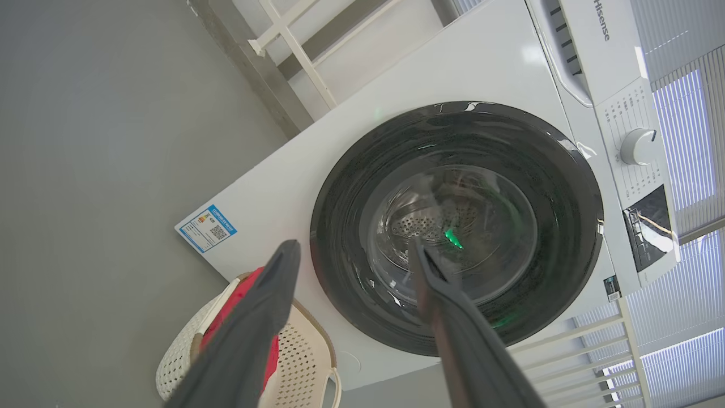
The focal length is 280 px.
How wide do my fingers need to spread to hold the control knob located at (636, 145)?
roughly 5.0 cm
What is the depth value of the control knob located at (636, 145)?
37.9 cm.
